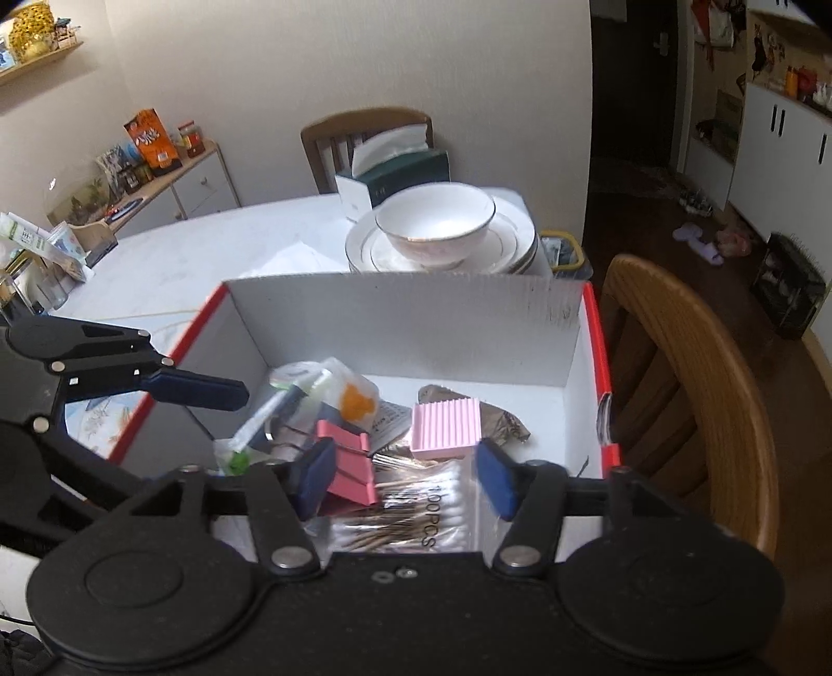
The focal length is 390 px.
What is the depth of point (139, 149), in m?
0.988
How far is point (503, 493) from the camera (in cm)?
9.9
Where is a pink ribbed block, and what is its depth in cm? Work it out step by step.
Location: (446, 428)
Endpoints: (411, 431), (481, 427)
Span in the image = sqrt((481 - 411)**2 + (431 - 427)**2) = 70 px
Physical span ~ 4.3 cm
Distance = focal length * physical span / span in the image = 390 * 4.3 / 70 = 24.0 cm
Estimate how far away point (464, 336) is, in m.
0.284
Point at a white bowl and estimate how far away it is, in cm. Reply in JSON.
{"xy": [434, 224], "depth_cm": 38.9}
